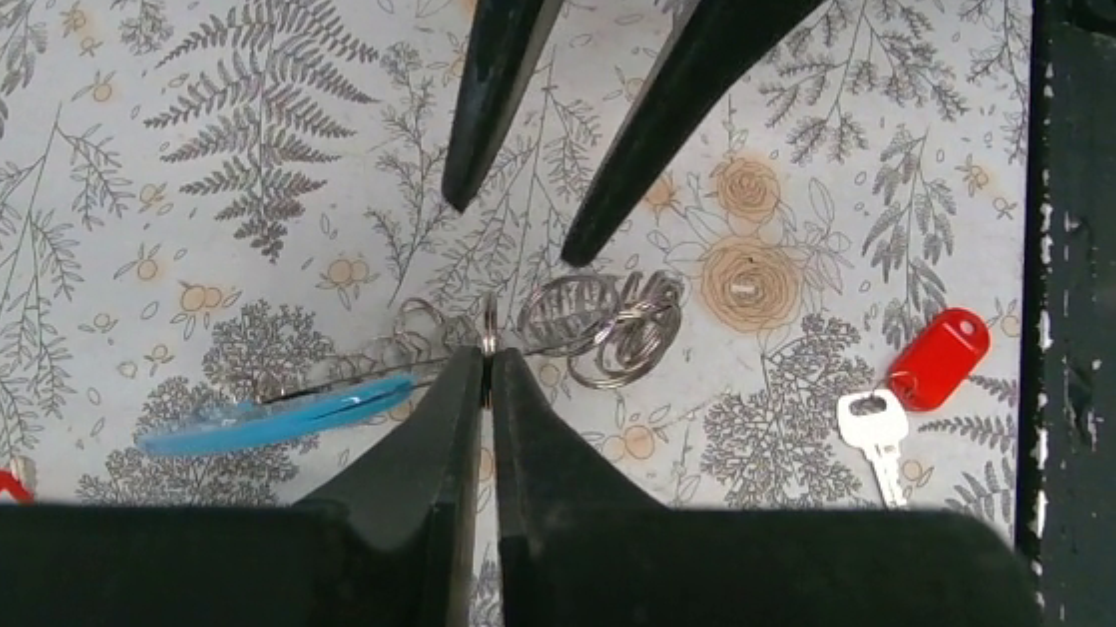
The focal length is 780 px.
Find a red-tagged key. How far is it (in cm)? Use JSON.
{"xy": [943, 356], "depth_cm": 29.6}
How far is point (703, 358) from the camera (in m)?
0.301
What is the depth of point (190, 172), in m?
0.328
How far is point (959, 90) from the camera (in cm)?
33.5
